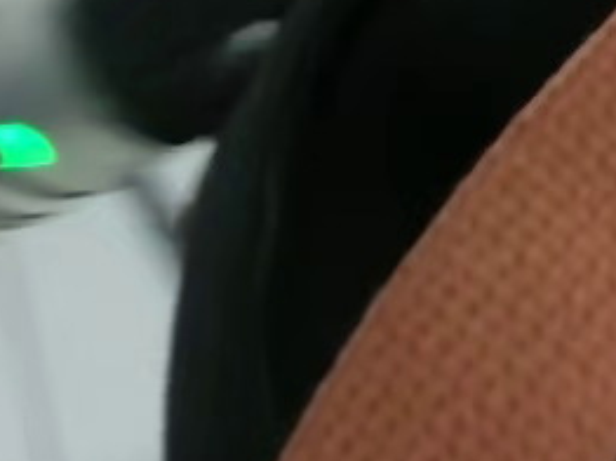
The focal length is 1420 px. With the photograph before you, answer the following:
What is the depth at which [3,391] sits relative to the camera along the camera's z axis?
0.75 meters

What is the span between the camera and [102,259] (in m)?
0.76

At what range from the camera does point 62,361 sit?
0.76 m

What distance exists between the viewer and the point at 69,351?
76.3 cm

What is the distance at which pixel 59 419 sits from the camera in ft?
2.51

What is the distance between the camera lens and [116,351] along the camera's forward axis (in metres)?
0.77

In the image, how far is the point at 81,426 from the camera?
0.77m
